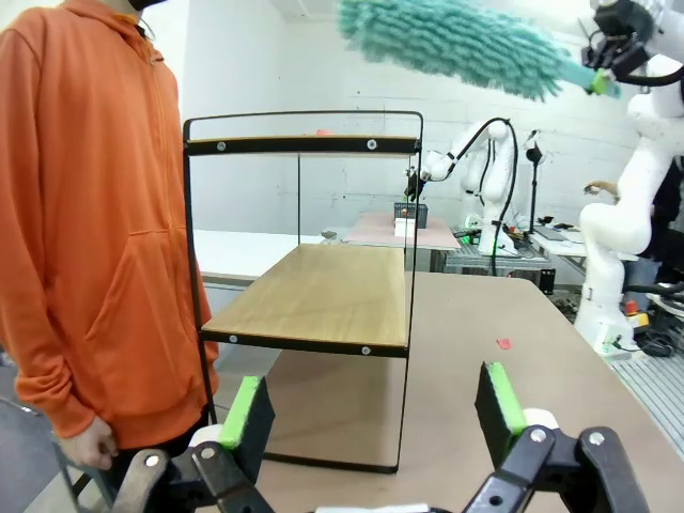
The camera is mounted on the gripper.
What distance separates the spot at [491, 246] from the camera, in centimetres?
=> around 200.0 cm
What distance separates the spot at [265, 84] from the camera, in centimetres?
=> around 291.3 cm
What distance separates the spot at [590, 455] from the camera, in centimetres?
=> around 7.4 cm
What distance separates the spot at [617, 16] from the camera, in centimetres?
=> around 35.8 cm
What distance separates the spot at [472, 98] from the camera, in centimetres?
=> around 330.9 cm
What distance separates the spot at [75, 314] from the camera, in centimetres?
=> around 42.2 cm
